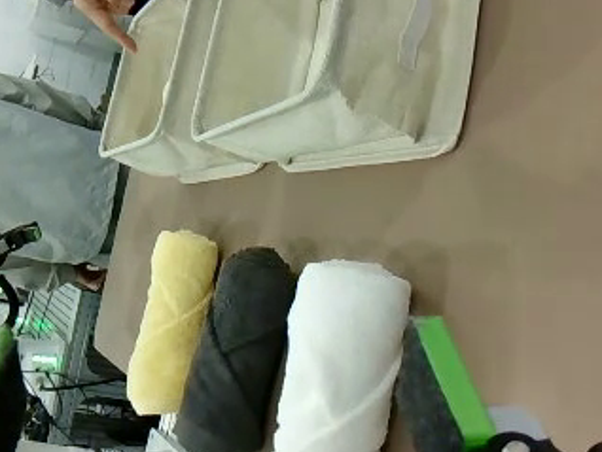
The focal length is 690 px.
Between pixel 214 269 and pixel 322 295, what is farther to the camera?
pixel 214 269

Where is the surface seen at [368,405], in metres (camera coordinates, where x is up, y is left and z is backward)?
(-0.126, -0.048, -0.472)

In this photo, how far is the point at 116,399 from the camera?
2.326 meters

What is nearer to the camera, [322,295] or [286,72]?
[322,295]

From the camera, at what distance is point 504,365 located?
16.98 inches

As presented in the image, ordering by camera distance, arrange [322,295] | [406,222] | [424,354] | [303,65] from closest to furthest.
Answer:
[424,354] < [322,295] < [406,222] < [303,65]

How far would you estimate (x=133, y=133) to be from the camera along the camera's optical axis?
0.977 meters

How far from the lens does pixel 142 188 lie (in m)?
1.205

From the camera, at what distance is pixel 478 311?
1.525 feet

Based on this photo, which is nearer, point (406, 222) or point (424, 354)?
point (424, 354)

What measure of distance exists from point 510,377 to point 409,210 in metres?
0.176

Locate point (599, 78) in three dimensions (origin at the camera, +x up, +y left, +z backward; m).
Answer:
(0.090, -0.194, -0.409)

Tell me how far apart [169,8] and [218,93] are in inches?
10.49

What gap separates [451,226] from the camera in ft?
1.662

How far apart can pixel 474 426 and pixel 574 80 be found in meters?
0.373

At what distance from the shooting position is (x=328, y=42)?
456mm

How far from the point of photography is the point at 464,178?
19.86 inches

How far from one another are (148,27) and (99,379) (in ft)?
4.908

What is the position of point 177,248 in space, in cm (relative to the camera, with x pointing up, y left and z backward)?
(-2.8, 14.5, -80.3)

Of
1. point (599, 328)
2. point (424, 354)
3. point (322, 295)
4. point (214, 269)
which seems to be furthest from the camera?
point (214, 269)

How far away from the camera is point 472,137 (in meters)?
0.505

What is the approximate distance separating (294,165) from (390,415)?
0.979 feet

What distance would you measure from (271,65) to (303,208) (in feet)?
0.539
